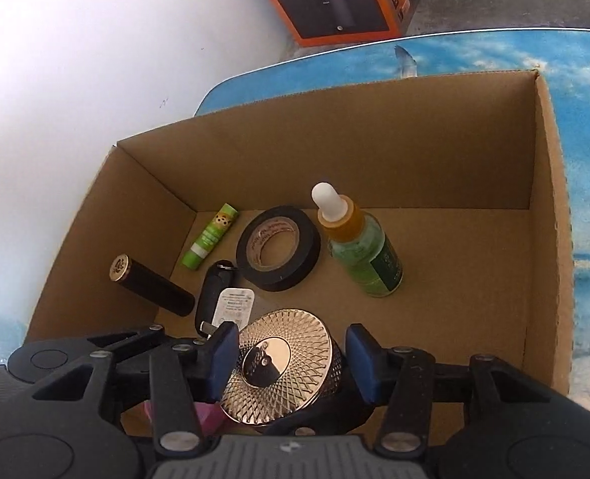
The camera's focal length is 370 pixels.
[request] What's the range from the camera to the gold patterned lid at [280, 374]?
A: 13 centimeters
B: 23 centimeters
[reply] A
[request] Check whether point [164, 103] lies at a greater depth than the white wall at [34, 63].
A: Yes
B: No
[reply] A
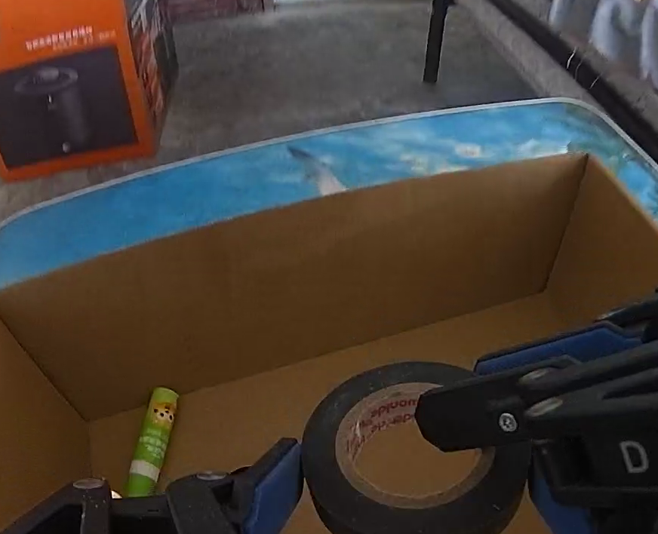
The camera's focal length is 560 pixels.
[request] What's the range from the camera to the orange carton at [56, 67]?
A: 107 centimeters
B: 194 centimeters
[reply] A
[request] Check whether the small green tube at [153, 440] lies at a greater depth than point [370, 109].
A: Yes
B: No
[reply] B
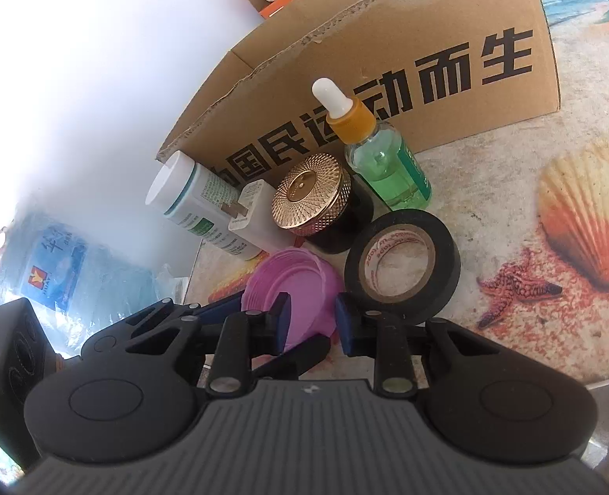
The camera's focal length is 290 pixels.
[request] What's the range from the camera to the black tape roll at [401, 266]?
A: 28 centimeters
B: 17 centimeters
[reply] B
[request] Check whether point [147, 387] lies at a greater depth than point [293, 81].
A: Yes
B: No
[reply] B
